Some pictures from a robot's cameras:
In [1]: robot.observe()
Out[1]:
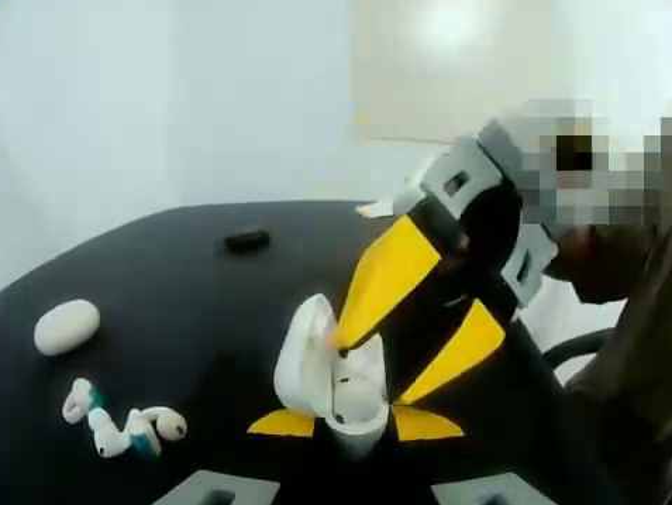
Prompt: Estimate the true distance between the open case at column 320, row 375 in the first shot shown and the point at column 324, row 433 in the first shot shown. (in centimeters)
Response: 1.9 centimeters

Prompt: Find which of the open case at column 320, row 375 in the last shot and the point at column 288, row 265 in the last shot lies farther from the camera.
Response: the point at column 288, row 265 in the last shot

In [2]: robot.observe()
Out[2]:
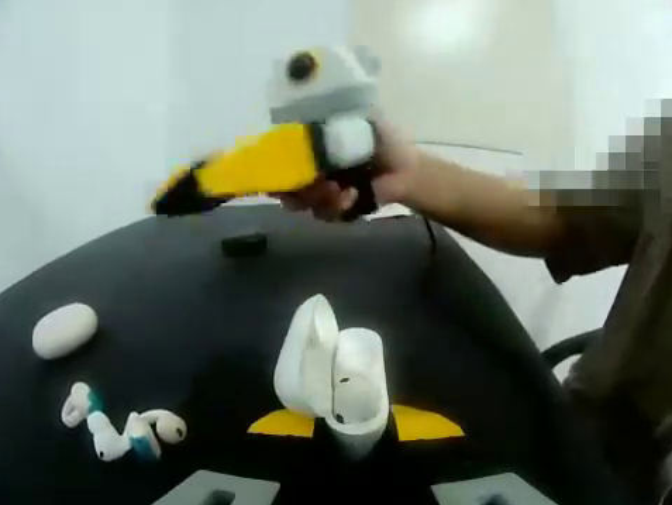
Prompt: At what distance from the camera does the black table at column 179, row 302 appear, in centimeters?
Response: 22.7 centimeters

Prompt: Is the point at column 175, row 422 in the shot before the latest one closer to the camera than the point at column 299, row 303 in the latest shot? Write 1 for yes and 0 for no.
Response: 1

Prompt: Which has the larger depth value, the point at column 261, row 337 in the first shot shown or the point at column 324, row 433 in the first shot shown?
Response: the point at column 261, row 337 in the first shot shown

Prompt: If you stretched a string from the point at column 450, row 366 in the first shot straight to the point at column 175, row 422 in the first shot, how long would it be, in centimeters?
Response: 11.4 centimeters

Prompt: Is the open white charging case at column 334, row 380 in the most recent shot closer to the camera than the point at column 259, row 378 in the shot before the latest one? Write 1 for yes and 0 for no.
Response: 1

